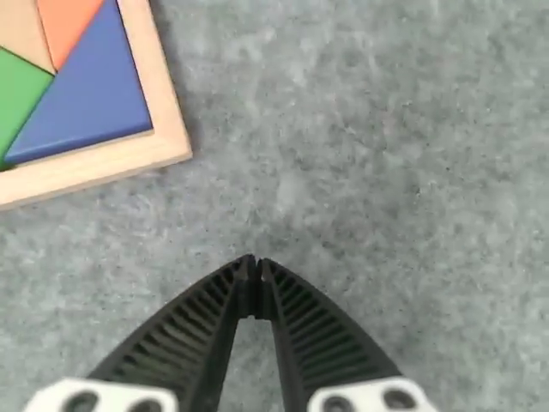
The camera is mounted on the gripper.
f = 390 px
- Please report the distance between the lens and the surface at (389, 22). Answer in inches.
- That's 6.0in.
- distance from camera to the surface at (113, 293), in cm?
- The camera is 13.3cm from the surface at (113, 293).
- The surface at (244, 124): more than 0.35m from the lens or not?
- no
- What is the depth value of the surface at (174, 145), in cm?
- Maybe 13.3cm.
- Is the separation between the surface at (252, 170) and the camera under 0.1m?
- no
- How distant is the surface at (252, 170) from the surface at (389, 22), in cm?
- roughly 8.1cm
